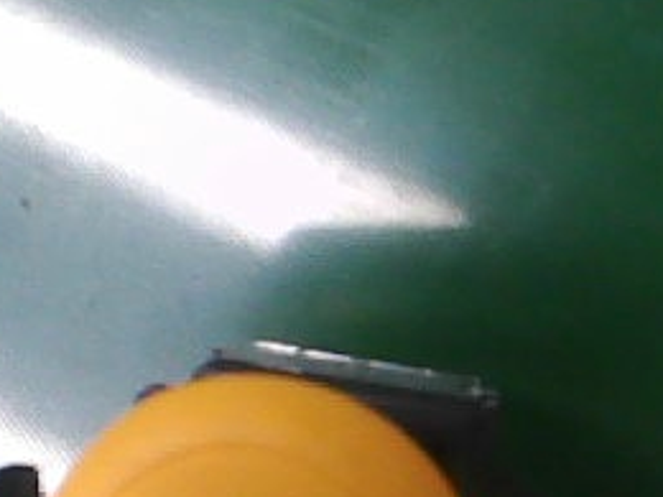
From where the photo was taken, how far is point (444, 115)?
0.668 ft

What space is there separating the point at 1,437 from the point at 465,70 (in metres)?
0.097

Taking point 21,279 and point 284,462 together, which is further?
point 21,279

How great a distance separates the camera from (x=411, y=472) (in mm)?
96

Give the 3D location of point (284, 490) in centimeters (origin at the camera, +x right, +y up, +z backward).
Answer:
(-0.3, -1.7, -9.1)

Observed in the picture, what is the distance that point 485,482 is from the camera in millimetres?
109

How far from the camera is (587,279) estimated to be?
20.2cm

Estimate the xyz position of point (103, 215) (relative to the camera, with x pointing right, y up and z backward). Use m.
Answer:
(-0.038, 0.006, -0.207)

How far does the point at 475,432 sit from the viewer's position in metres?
0.121

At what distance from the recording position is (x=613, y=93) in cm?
20.2

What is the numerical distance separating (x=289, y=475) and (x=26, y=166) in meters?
0.129

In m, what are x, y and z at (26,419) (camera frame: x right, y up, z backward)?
(-0.051, -0.029, -0.207)

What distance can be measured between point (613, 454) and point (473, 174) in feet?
0.161

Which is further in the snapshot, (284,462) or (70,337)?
(70,337)

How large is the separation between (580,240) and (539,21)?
0.036 meters

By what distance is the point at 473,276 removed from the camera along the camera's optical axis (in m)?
0.203

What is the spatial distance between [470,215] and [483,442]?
8.9 cm

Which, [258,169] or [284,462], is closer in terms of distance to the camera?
[284,462]

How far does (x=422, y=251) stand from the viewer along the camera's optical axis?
0.669ft

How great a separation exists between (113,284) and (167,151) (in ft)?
0.078

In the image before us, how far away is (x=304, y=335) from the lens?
20.5 centimetres
